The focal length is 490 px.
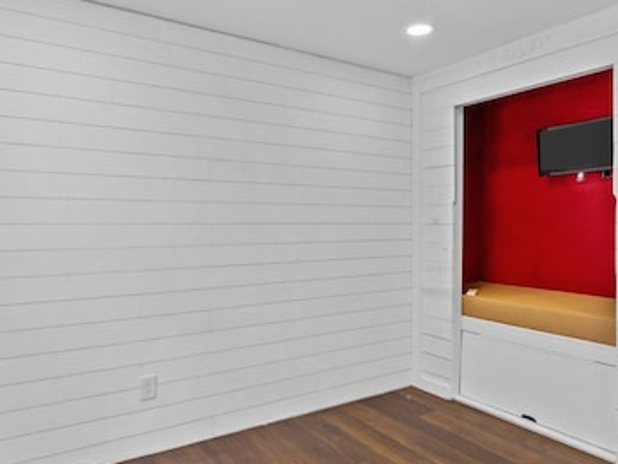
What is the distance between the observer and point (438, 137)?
3758 mm

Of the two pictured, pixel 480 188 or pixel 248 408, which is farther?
pixel 480 188

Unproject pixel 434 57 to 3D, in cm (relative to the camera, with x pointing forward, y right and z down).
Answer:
(348, 91, -125)

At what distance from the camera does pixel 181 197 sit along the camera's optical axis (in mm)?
2913

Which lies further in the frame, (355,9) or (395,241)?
(395,241)

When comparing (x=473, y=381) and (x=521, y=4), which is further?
(x=473, y=381)

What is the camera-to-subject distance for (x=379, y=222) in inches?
149

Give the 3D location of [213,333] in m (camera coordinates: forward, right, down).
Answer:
(3.02, -0.59, 0.63)

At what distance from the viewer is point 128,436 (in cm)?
274

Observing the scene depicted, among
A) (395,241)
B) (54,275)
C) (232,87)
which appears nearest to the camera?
(54,275)

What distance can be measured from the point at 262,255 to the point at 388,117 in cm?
154

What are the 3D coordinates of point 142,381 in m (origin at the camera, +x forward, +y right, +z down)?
(2.77, -0.94, 0.85)

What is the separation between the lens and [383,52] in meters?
3.38

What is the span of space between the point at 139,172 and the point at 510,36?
96.4 inches

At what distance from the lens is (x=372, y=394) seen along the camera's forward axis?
3727 millimetres

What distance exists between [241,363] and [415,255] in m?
1.67

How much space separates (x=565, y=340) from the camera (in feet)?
9.76

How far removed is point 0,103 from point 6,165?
305 millimetres

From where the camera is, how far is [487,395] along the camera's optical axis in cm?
344

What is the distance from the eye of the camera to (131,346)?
275cm

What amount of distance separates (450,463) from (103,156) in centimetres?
254

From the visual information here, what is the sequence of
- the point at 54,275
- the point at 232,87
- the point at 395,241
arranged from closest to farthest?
the point at 54,275
the point at 232,87
the point at 395,241

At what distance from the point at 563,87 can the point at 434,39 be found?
111 centimetres
